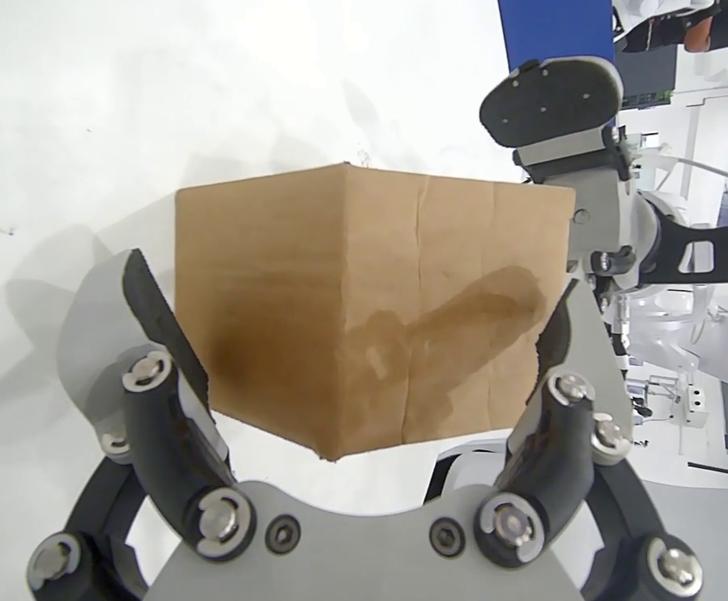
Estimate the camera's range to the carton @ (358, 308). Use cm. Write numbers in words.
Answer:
Ten centimetres
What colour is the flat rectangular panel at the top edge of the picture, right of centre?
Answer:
It is blue.
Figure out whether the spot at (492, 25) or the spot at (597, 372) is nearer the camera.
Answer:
The spot at (597, 372)
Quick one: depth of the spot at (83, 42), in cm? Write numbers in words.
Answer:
Eleven centimetres
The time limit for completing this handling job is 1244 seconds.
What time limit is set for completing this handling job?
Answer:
The time limit is 1244 seconds.
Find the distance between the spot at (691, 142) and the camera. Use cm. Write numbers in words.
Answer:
Five hundred thirty-five centimetres
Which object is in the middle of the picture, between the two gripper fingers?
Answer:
It is a cardboard box.
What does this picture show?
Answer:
A two-fingered robot gripper is positioned around a cardboard box on a pale surface, with another robotic gripper and a cluttered workspace visible at the right.
